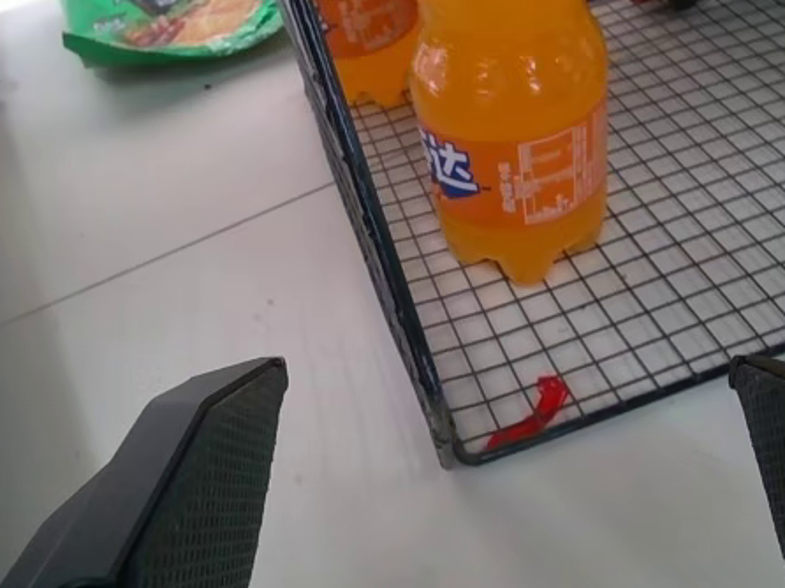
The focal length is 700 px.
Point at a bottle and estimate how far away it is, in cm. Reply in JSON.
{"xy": [509, 58], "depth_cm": 19.3}
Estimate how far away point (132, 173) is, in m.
0.34
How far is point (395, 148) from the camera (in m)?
0.33
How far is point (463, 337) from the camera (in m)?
0.25
